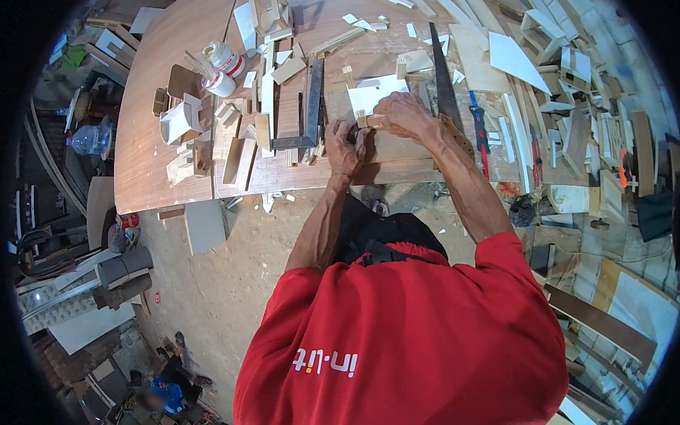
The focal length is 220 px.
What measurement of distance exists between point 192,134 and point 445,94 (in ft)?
2.42

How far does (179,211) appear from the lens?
110.1 cm

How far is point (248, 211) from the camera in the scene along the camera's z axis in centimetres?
139.3

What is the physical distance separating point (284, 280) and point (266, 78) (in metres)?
0.50

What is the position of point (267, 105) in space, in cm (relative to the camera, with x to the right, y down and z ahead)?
(-18.8, -27.6, 50.5)

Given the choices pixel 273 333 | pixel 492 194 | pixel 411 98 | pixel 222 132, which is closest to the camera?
pixel 273 333

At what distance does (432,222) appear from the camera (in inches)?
48.42

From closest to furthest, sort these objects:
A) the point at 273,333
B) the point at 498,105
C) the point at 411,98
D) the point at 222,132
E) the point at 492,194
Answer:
the point at 273,333 < the point at 492,194 < the point at 411,98 < the point at 498,105 < the point at 222,132

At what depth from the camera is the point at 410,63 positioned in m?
0.45

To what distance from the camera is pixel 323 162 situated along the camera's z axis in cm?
52.5

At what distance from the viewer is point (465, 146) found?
1.454 ft

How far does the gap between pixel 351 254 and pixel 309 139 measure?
0.28 meters

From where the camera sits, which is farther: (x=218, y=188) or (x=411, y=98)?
(x=218, y=188)

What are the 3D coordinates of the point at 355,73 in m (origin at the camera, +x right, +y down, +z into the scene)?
(0.036, -0.346, 0.474)

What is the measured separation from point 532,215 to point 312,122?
147.1cm

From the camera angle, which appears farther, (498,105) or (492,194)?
(498,105)

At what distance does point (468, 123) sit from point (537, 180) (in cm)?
26.7

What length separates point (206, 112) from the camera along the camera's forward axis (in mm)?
547

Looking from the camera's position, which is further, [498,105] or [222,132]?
[222,132]

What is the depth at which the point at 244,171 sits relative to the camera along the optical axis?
542mm

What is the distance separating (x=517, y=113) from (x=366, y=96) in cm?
41.1

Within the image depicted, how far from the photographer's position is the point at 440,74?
0.43m

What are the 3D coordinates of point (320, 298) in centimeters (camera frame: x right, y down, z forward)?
(-2.5, 10.5, 25.9)
